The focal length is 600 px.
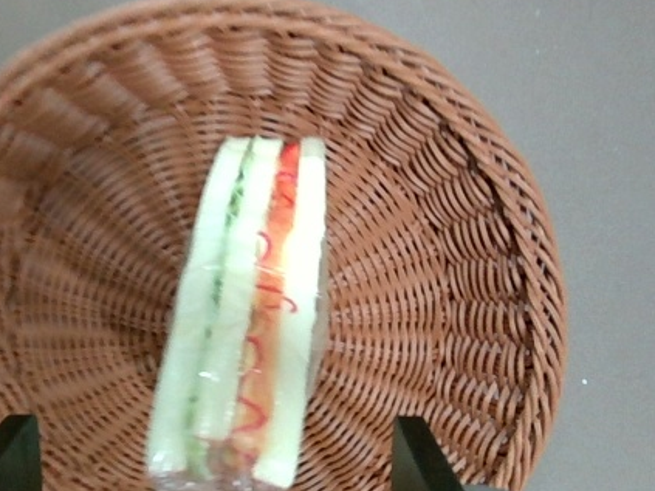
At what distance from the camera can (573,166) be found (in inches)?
12.67

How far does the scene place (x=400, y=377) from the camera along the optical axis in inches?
12.11

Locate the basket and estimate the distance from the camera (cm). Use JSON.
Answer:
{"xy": [14, 209], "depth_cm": 26.9}

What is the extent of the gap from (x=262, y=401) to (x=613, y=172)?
0.232 m

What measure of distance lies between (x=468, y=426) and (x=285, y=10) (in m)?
0.207

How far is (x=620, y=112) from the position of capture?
0.321m

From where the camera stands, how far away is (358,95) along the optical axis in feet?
0.874

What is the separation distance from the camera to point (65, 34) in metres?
0.227

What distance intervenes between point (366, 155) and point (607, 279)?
0.148 metres

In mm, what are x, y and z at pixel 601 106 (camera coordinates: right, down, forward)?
(139, -71, 319)

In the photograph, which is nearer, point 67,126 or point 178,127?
point 67,126

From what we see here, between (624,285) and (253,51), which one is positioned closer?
(253,51)

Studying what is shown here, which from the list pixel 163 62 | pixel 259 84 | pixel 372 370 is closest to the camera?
pixel 163 62

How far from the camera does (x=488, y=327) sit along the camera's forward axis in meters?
0.290

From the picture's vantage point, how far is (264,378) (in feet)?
0.644

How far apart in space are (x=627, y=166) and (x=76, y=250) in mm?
283

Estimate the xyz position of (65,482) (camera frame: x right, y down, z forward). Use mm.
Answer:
(-130, 118, 288)

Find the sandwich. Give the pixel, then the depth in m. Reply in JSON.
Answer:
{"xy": [248, 318], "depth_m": 0.207}

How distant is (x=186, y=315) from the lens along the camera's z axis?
0.205 m
